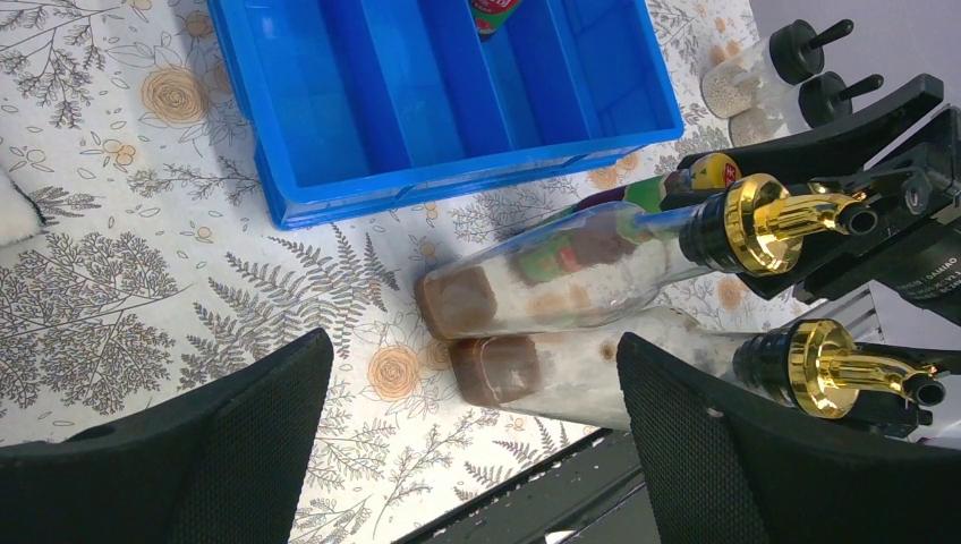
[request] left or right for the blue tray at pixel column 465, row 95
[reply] left
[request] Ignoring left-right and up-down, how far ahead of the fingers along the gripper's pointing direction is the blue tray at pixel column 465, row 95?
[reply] ~28.5 cm
